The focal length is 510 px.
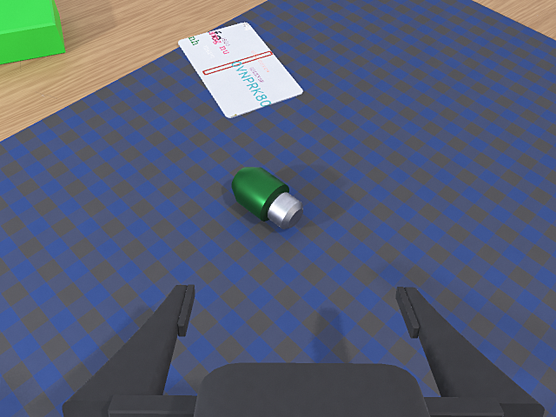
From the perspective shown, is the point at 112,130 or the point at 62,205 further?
the point at 112,130

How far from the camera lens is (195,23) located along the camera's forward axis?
0.37 metres

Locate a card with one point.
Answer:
(239, 69)

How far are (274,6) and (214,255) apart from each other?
0.22 m

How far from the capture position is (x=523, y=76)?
341 mm

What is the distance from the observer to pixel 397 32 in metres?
0.37

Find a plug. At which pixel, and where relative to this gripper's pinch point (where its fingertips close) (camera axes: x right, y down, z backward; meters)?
(266,196), offset (-0.012, -0.036, -0.062)

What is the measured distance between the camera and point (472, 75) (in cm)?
34.0

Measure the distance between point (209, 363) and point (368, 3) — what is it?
0.979 ft

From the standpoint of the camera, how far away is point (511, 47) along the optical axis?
360 mm

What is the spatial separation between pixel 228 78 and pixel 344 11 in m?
0.12

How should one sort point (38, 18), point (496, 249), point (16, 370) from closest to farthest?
point (16, 370) → point (496, 249) → point (38, 18)

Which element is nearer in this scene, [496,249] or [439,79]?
[496,249]

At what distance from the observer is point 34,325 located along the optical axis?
22.8 cm

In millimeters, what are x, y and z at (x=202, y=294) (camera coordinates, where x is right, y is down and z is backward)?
(-36, 40, -240)

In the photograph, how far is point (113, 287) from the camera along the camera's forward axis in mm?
241

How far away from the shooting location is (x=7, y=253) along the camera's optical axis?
9.85 inches

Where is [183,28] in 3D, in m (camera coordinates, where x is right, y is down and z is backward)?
(-0.069, -0.131, -0.369)

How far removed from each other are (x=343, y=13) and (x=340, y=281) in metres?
0.23
